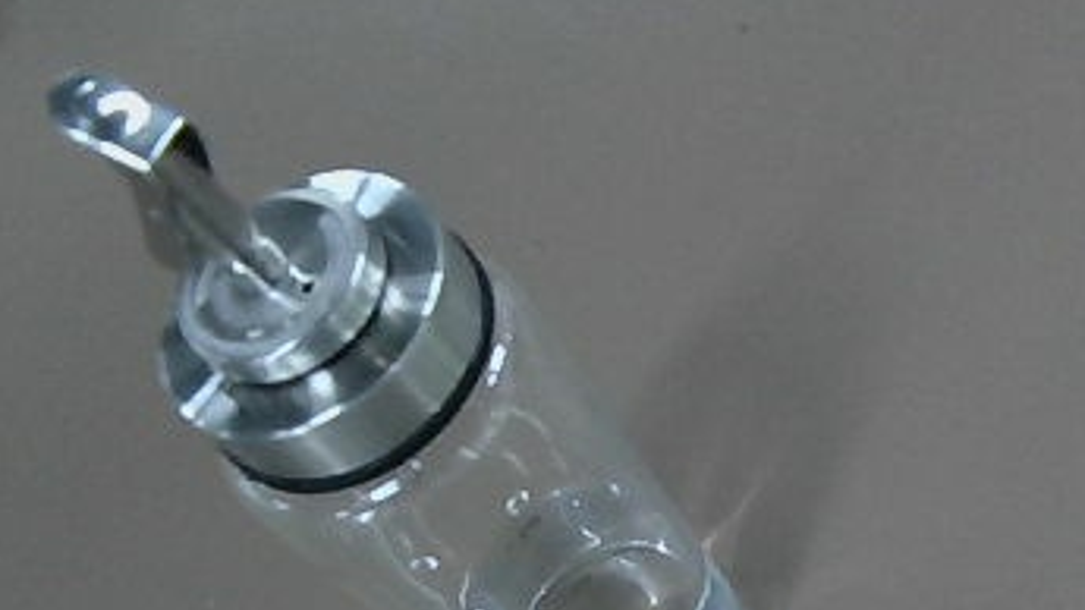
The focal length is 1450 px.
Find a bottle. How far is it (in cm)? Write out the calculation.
Position in the image: (388, 400)
Opposite edges: (279, 536), (509, 281)
Apparent span = sqrt((509 - 279)^2 + (536 - 281)^2) = 343 px
Physical span ≈ 5.7 cm
Depth = focal length * physical span / apparent span = 1450 * 5.7 / 343 = 24.1 cm
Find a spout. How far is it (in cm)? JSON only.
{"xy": [193, 221], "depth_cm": 20.9}
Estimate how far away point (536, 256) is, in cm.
44.1
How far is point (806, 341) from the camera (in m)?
0.400
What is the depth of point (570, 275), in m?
0.434
